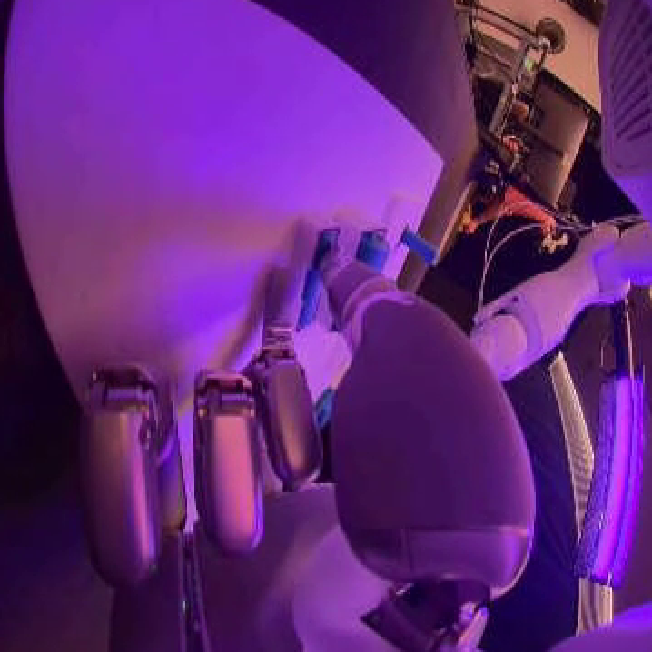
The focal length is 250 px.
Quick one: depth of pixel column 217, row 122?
6.3 cm
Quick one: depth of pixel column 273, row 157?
8.8 cm
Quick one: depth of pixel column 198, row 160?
6.5 cm
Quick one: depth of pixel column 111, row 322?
6.1 cm
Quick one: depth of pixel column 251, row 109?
7.0 cm
